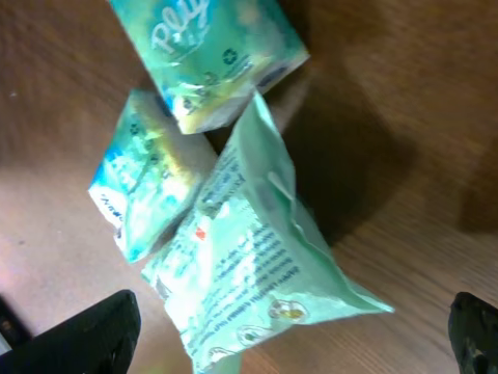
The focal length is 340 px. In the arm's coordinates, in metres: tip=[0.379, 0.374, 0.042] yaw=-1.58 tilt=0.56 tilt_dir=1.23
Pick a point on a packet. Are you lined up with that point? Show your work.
Packet: at (246, 276)
Spot straight below the gripper: (301, 300)
Error right in the image ≈ -0.019 m
Error up in the image ≈ 0.004 m
Image right, in the arm's axes = (cos(yaw), sin(yaw)) = (cos(-1.58), sin(-1.58)) = (-0.009, -1.000)
Image up, in the arm's axes = (-sin(yaw), cos(yaw)) = (1.000, -0.009)
Move = error right · image right + error up · image up = -0.019 · (-0.009, -1.000) + 0.004 · (1.000, -0.009) = (0.004, 0.019) m
Goal = tip + move = (0.379, 0.374) + (0.004, 0.019) = (0.383, 0.393) m
Distance to move = √(0.004² + 0.019²) = 0.019 m
Lined up (within 0.02 m)? 0.019 < 0.02, so yes
